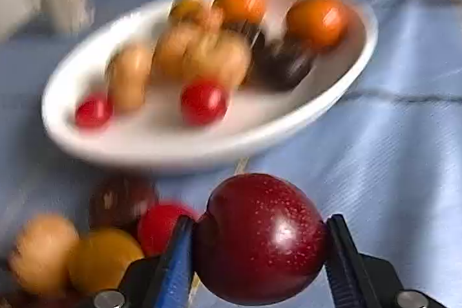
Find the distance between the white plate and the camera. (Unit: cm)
I'd say 25.7 cm.

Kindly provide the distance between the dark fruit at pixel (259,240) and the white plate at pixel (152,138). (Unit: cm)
My estimate is 17.5 cm.

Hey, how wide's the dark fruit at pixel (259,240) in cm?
Just about 3.6 cm.

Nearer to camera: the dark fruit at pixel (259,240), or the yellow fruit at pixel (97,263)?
The dark fruit, by the look of it.

